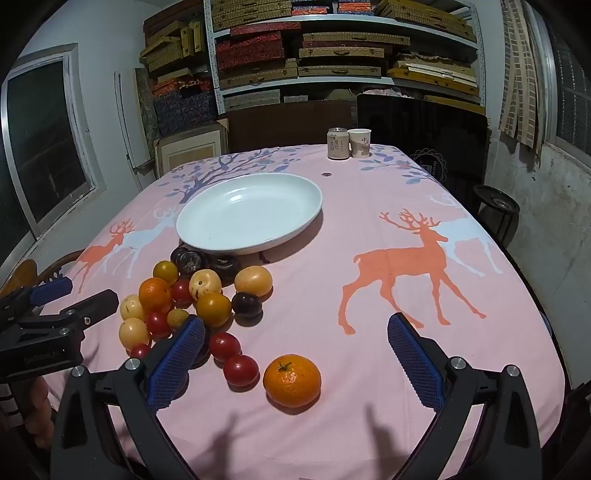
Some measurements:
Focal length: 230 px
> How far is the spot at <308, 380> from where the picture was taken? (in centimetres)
Approximately 15 cm
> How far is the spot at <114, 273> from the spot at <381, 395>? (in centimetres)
Approximately 44 cm
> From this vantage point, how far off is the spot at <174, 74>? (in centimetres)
Approximately 118 cm
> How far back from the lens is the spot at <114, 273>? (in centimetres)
Approximately 31 cm
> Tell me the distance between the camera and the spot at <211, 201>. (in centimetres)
Approximately 43 cm
